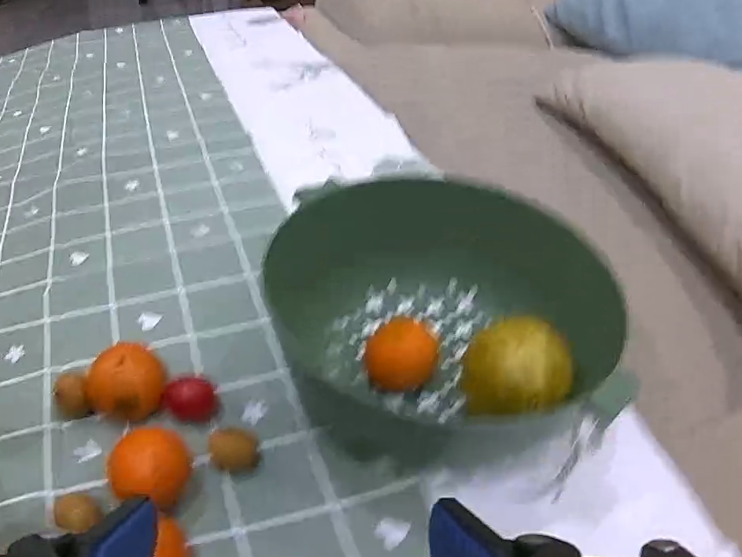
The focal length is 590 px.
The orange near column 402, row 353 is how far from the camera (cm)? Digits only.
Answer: 32.2
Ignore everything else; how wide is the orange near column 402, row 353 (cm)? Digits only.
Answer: 4.2
